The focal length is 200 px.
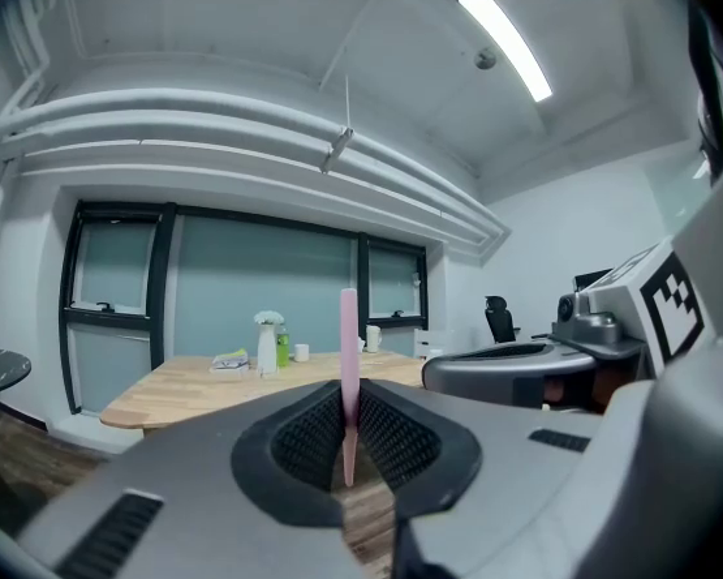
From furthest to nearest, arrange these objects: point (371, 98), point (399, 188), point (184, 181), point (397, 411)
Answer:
point (371, 98)
point (399, 188)
point (184, 181)
point (397, 411)

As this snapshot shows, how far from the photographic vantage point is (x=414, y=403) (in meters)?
0.079

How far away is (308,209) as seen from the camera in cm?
134.8

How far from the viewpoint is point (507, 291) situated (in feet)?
7.507

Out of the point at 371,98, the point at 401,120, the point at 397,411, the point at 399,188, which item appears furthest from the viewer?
the point at 401,120

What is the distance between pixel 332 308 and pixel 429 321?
1.157 metres

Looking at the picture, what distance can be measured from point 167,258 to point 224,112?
41.22 inches

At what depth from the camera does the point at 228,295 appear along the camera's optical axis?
127.8 centimetres

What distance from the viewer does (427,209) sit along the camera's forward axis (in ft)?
5.996

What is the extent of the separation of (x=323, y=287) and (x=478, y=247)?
2.312 metres

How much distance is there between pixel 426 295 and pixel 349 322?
2.278m

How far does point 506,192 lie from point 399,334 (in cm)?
243.3

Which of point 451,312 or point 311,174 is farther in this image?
point 451,312

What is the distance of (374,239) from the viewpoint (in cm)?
191.3

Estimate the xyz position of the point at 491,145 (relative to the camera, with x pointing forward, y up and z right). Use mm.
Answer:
(2147, 2014, 1912)

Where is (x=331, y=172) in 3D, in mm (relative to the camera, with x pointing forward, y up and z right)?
(1269, 844, -207)

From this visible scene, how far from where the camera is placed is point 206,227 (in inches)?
47.37

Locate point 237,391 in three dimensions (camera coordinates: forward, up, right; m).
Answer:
(0.595, -0.382, -0.442)

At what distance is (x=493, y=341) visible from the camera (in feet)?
7.821

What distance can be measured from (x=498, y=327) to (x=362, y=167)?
197.5 centimetres

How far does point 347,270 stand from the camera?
5.998 ft

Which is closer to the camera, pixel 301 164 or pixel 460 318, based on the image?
pixel 301 164

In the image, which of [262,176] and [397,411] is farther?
[262,176]
